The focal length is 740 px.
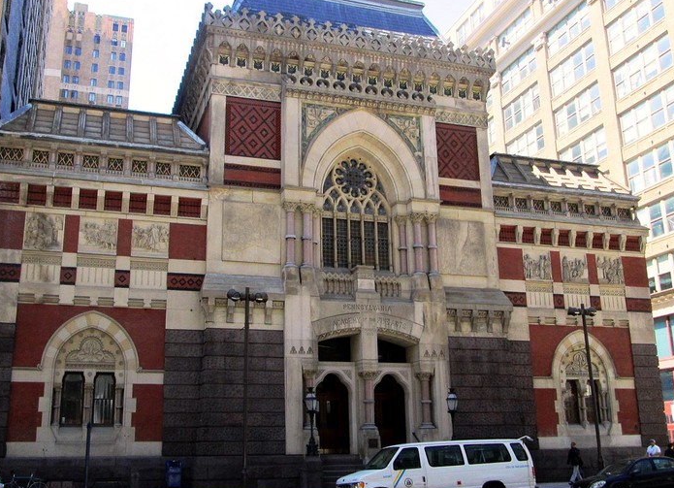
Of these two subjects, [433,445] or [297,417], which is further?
[297,417]

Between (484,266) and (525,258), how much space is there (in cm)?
266

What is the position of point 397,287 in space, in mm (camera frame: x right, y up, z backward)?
(2553, -1853, -31666)

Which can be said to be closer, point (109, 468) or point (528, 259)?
point (109, 468)

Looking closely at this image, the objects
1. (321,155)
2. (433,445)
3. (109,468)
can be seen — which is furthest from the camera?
(321,155)

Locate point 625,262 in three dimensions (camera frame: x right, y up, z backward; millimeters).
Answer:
(14158, -899, -36752)

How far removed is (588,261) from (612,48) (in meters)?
29.5

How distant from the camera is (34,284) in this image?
27392 millimetres

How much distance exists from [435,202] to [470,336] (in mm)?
5986

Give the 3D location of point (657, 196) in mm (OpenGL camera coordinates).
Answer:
(22852, 3400, -53567)

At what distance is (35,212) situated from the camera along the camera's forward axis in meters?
28.0

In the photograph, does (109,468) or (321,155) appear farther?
(321,155)

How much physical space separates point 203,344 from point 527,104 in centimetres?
4993

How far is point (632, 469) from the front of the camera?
23955 mm

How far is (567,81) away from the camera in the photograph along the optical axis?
64141mm

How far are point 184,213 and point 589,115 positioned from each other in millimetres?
41930

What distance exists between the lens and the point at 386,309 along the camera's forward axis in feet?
101

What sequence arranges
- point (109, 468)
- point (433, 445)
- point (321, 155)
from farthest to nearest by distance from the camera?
point (321, 155) > point (109, 468) > point (433, 445)

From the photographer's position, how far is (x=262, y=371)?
93.8 ft

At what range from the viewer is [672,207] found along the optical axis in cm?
5224

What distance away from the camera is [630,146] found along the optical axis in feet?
184

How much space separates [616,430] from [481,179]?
1288 centimetres

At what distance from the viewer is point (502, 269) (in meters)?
34.1
